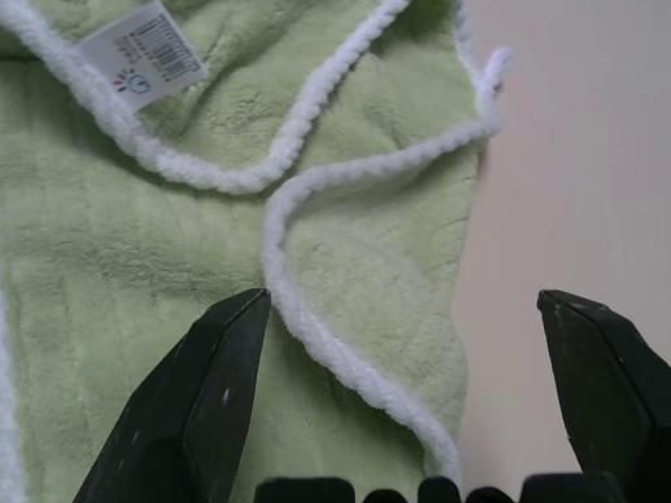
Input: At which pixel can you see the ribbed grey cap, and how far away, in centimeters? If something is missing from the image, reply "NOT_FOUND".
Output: NOT_FOUND
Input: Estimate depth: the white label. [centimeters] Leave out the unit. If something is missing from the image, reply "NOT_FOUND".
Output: 14.5
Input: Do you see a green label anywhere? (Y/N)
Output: N.
